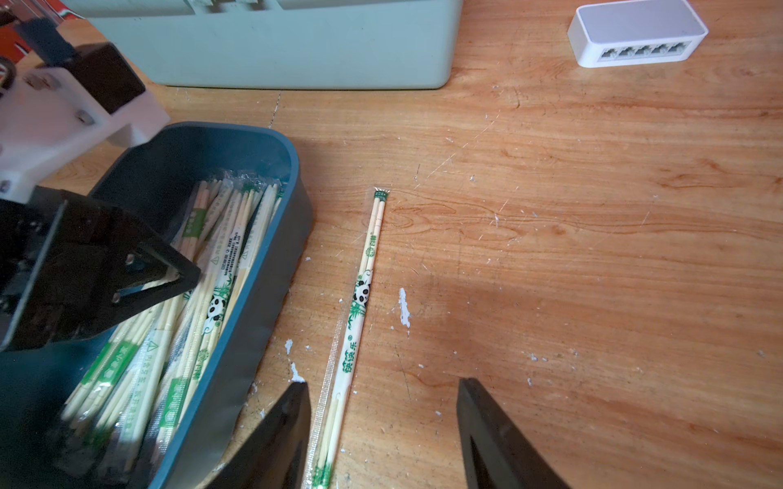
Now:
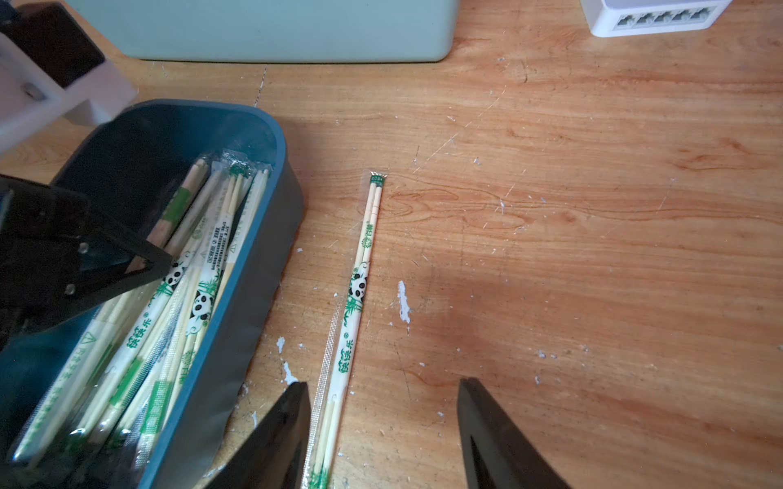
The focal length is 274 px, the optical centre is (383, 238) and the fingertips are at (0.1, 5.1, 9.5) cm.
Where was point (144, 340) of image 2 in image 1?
[163, 339]
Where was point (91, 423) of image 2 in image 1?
[113, 417]
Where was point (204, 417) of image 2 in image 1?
[217, 412]
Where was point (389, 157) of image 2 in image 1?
[392, 174]
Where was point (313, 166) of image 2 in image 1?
[322, 182]
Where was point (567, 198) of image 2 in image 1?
[556, 212]
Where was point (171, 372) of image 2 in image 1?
[187, 369]
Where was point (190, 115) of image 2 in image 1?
[211, 136]
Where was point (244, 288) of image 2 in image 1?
[257, 290]
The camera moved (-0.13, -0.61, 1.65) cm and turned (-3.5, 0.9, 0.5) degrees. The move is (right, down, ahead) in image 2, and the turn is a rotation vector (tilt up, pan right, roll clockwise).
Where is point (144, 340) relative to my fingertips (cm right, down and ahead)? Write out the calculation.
Same point in image 1: (163, 339)
Lens distortion: small
Corrected for the turn = (163, 339) rotated by (3.5, -0.9, -0.5) degrees = (161, 323)
Shift in x = 161 - 144 = 17 px
Pixels from centre = 161 - 383 = -222 px
Depth = (focal length * move right - pixels from centre * move ahead) / shift = (274 * (-0.13) - (-222) * 1.65) / 17 = (-35.62 - (-366.3)) / 17 = 330.68 / 17 = 19.5 cm
Right of the camera ≈ -17.0 cm
Down from the camera ≈ 6.7 cm
From the fingertips = (right, down, depth) - fingertips = (-17.0, 6.7, 19.5) - (0.1, 5.1, 9.5) = (-17.1, 1.6, 10.0) cm
Would closing now pinch that exact spot? no
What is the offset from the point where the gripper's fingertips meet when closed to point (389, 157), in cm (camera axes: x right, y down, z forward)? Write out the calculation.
Same point in image 1: (392, 174)
Lens distortion: small
Corrected for the turn = (392, 174) rotated by (3.5, -0.9, -0.5) degrees = (387, 156)
Shift in x = 387 - 389 = -2 px, too small to triangulate
Estimated depth ≈ 24.6 cm
Right of the camera ≈ 0.5 cm
Down from the camera ≈ -6.8 cm
From the fingertips = (right, down, depth) - fingertips = (0.5, -6.8, 24.6) - (0.1, 5.1, 9.5) = (0.4, -11.9, 15.1) cm
Would closing now pinch that exact spot? no
